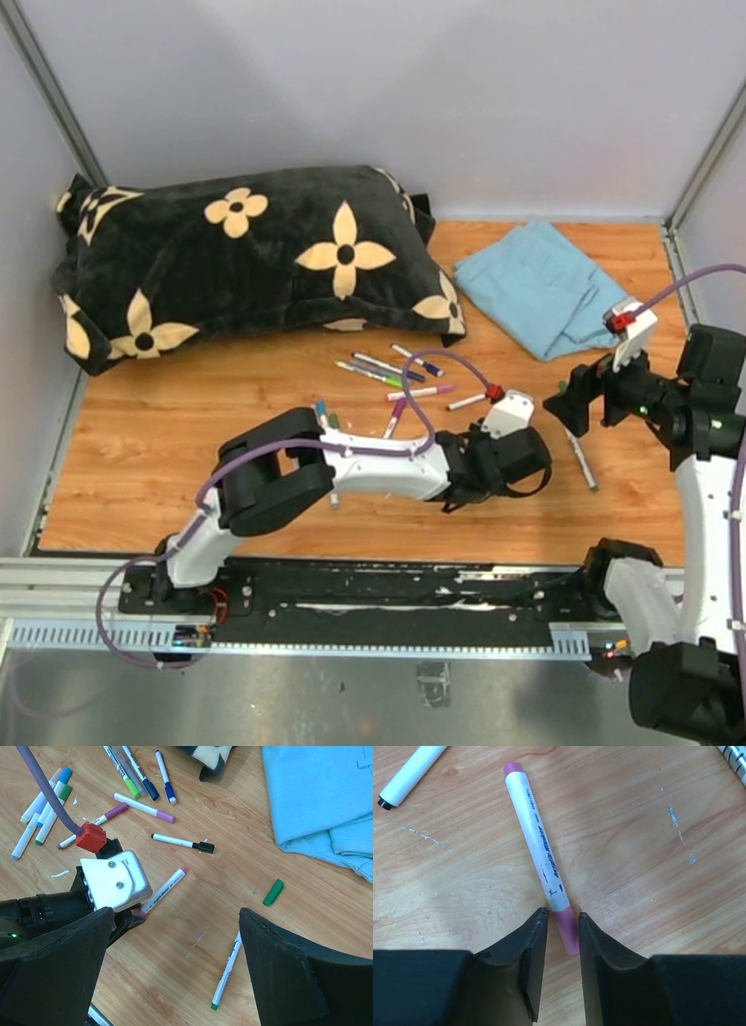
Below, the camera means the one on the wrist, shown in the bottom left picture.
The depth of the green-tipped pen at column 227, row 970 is 312 millimeters.
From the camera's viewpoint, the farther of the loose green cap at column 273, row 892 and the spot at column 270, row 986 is the loose green cap at column 273, row 892.
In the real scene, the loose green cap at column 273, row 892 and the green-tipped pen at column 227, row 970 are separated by 128 millimeters, point to point.
